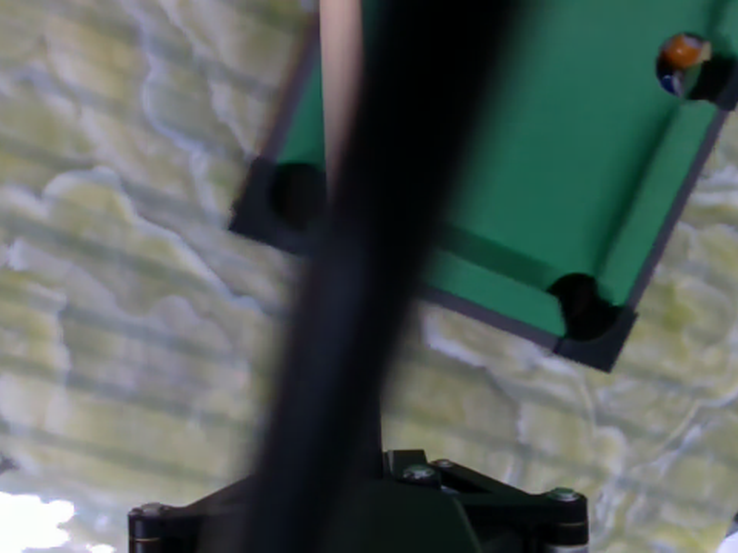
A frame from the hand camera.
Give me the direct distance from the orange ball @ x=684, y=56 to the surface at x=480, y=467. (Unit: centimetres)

About 29.0 centimetres, straight-line.

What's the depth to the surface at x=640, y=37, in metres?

Looks like 0.381 metres.

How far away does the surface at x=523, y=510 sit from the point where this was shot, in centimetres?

13.5 centimetres.

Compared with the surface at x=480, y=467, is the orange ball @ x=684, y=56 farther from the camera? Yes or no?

no

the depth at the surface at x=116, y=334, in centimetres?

The camera is 41.3 centimetres from the surface at x=116, y=334.

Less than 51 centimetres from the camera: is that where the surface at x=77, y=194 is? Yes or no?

yes

